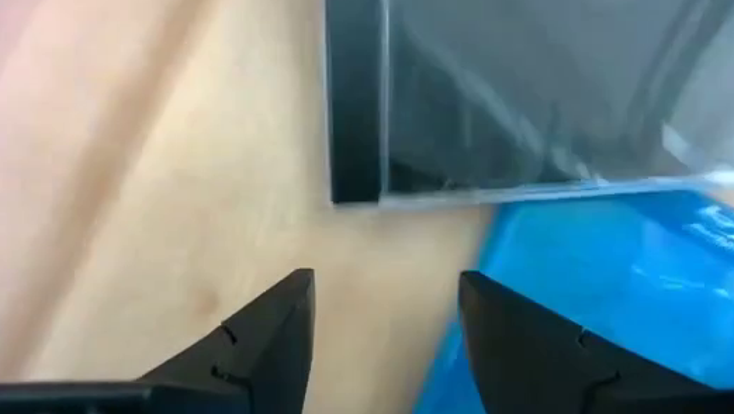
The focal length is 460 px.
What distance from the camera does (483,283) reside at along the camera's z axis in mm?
99

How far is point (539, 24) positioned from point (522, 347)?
104 millimetres

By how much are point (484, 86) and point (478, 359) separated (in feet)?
0.27

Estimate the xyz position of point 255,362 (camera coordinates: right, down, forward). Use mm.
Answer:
(-15, 21, 62)

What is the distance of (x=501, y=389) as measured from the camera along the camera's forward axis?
0.279ft

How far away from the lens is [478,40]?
0.455 feet

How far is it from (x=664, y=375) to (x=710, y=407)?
0.073 ft

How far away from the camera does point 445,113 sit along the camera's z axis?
0.460 feet

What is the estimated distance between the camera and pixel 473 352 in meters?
0.10

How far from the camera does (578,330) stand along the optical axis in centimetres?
7.7

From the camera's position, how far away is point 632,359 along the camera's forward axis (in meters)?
0.07

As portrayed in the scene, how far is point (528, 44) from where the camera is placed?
140mm

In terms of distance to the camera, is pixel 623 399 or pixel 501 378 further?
pixel 501 378

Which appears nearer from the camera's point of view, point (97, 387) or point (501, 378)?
point (97, 387)

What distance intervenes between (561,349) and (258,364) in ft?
0.15

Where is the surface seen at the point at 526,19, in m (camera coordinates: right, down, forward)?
(0.048, -0.057, 0.139)

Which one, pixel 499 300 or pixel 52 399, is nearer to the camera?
pixel 52 399
